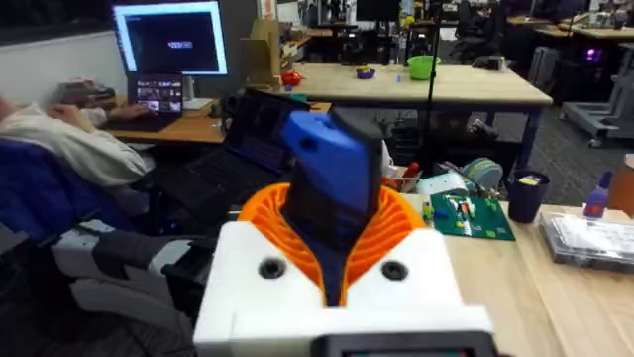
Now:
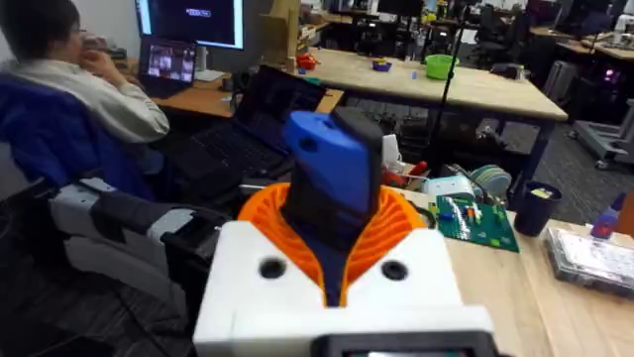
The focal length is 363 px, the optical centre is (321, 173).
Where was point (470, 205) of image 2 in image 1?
[463, 201]
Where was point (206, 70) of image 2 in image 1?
[194, 99]
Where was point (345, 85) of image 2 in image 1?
[332, 97]
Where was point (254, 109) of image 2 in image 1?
[243, 132]
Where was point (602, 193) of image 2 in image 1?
[599, 171]
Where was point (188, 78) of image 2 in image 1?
[177, 109]
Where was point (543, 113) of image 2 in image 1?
[529, 100]
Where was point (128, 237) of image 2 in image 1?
[130, 273]
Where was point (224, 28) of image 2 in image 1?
[207, 56]
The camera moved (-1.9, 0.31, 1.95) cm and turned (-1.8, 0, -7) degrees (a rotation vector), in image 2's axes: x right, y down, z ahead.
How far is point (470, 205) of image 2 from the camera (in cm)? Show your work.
Match in image 1: (463, 201)
Lens distortion: small
Corrected for the turn = (463, 201) rotated by (1.8, 0, 7) degrees = (459, 207)
Disparity in x = 459 − 470 = -11 px
Pixels from centre = 459 − 321 = 138 px
Depth = (focal length × move right − pixels from centre × move ahead) ÷ disparity = (363 × (-1.9) − 138 × 1.95) ÷ (-11) = (-689.7 − 269.1) ÷ (-11) = -958.8 ÷ (-11) = 87.2 cm
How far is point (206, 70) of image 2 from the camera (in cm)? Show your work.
Match in image 1: (194, 99)
Lens distortion: small
Corrected for the turn = (194, 99) rotated by (1.8, 0, 7) degrees = (204, 72)
Disparity in x = 204 − 206 = -2 px, too small to triangulate
Estimated depth ≈ 204.3 cm
